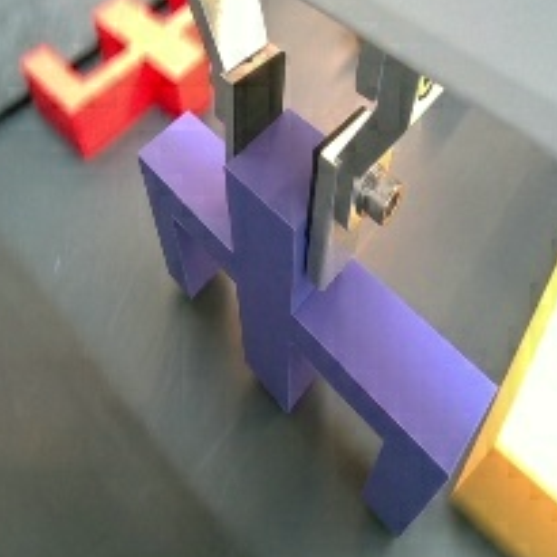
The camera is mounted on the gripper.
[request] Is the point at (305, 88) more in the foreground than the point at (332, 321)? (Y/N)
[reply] N
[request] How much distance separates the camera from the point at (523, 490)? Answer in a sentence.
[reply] The picture puts the point at (523, 490) at a depth of 15.2 cm.
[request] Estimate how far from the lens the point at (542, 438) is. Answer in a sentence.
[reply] In this image, the depth of the point at (542, 438) is roughly 15.1 cm.
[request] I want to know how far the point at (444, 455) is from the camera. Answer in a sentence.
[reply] The estimated depth of the point at (444, 455) from the camera is 13.8 cm.
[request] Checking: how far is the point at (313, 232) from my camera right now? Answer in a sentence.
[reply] The point at (313, 232) lies at roughly 13.5 cm from the camera.
